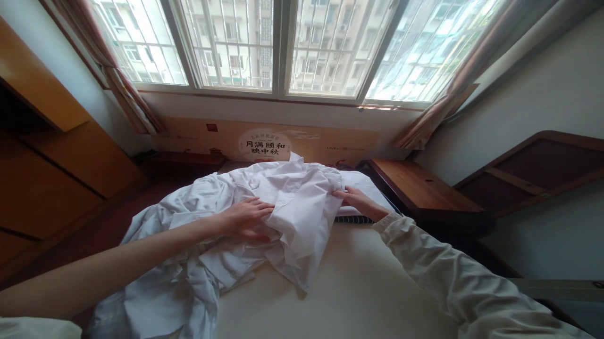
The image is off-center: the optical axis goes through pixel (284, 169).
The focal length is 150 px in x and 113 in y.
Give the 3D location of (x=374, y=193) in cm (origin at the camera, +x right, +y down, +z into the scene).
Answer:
(32.4, 11.3, 53.8)

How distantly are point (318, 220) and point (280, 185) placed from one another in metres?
0.23

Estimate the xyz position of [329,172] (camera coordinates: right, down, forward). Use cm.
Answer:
(16.2, 1.5, 53.4)

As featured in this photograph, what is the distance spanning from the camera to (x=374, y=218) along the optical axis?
14.98 inches

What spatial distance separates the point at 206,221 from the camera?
33.8 centimetres

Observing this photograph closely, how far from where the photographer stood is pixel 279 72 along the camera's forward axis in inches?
43.12

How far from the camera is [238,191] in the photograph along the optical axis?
0.52 m

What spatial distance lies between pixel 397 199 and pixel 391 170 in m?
0.33

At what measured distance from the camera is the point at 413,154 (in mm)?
1442

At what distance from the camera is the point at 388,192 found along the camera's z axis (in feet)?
3.50

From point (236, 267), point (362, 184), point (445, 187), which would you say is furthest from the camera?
point (445, 187)

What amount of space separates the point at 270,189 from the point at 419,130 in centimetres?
150.9

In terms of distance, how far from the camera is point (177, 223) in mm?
378

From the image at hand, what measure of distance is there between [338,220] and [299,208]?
0.505 ft

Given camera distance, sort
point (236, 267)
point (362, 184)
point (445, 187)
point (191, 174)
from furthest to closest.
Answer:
1. point (191, 174)
2. point (445, 187)
3. point (362, 184)
4. point (236, 267)

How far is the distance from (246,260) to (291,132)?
4.104 ft

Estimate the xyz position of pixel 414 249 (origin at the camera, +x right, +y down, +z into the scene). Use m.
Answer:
(0.257, 0.210, 0.295)

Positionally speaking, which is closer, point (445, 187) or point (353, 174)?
point (353, 174)

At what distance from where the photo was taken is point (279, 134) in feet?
4.63

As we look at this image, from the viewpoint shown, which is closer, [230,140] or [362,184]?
[362,184]

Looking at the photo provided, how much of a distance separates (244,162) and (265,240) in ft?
4.70

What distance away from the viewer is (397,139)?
1.37 m
